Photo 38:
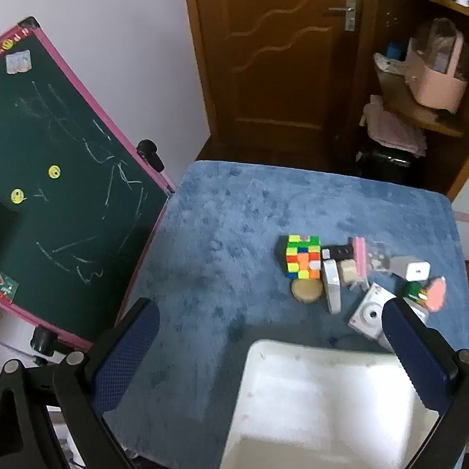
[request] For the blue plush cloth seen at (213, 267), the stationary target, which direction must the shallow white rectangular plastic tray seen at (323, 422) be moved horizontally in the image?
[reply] left
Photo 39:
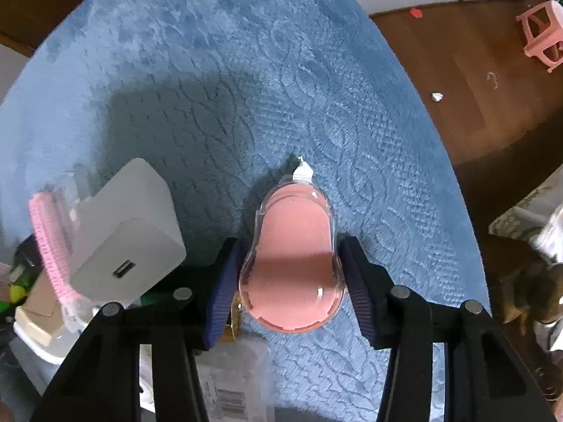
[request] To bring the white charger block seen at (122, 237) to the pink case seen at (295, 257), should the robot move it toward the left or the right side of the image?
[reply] right
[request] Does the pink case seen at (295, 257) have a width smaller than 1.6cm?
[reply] No
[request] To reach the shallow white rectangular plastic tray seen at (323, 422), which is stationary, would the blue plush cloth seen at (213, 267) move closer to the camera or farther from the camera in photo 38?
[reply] closer
